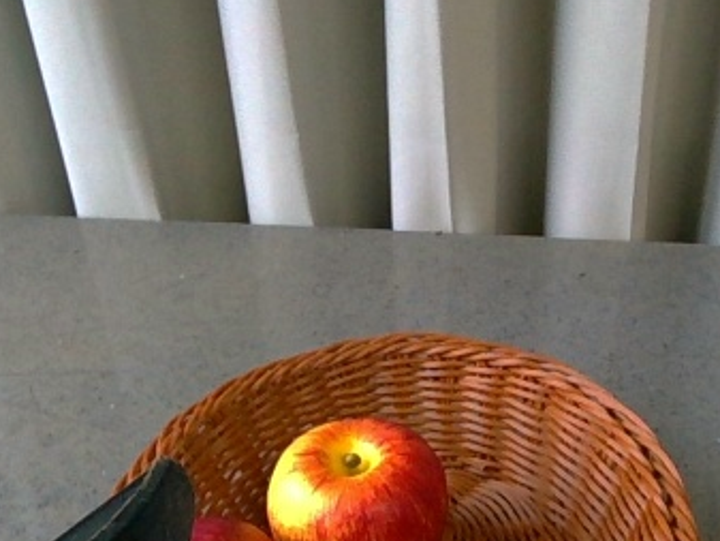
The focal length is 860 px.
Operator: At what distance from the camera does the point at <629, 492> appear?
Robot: 34.4 centimetres
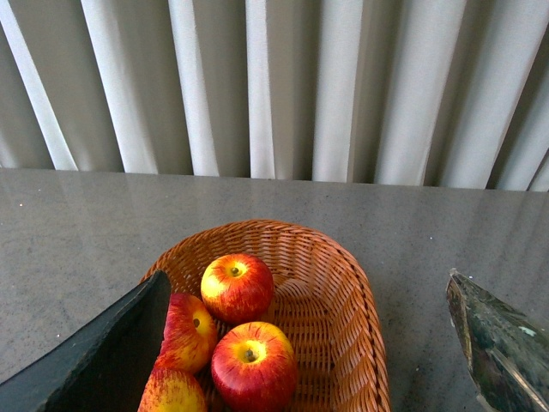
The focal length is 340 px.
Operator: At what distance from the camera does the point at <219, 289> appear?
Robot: 32.6 centimetres
